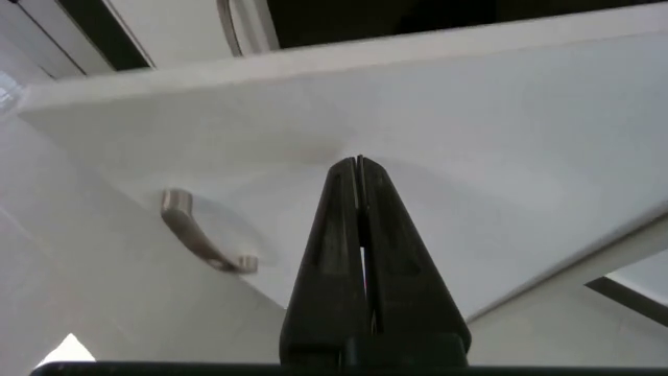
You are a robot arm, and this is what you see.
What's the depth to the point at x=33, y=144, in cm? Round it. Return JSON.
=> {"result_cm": 131}
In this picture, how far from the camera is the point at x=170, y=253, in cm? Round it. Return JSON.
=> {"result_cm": 98}
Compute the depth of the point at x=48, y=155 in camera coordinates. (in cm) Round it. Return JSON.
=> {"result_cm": 127}
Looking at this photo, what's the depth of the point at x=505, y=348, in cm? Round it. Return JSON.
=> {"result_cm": 75}
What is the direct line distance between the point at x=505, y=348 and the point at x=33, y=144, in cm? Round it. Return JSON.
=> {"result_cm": 172}
